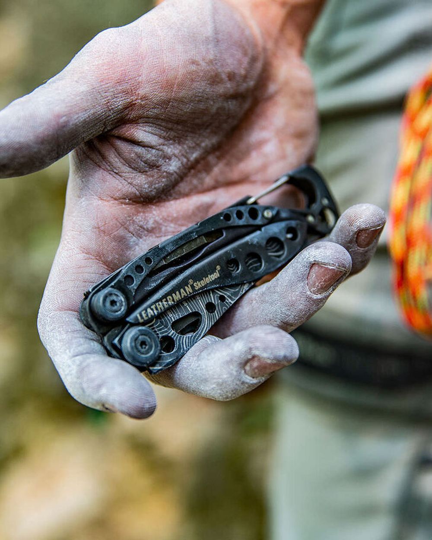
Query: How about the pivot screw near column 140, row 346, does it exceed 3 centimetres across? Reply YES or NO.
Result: NO
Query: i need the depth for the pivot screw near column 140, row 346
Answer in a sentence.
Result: The camera sees the pivot screw near column 140, row 346 at a depth of 32.0 centimetres.
